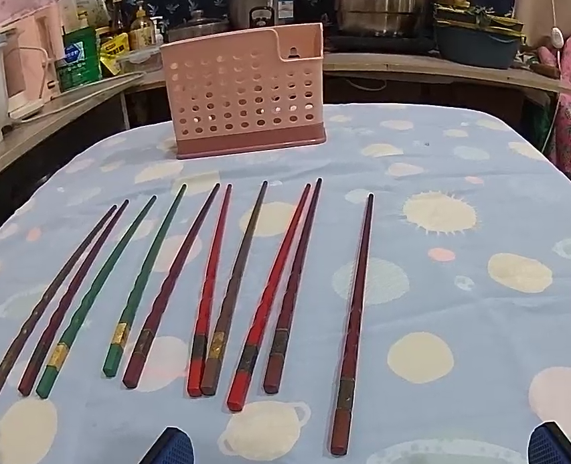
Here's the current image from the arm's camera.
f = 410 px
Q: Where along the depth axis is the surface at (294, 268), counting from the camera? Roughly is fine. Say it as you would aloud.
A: twenty-seven centimetres
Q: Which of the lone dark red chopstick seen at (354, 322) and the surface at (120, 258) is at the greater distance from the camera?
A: the surface at (120, 258)
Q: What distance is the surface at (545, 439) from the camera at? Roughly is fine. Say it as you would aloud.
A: eight centimetres
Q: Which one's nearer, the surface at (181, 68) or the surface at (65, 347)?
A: the surface at (65, 347)
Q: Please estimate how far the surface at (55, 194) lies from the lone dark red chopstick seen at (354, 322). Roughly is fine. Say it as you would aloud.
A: forty-three centimetres
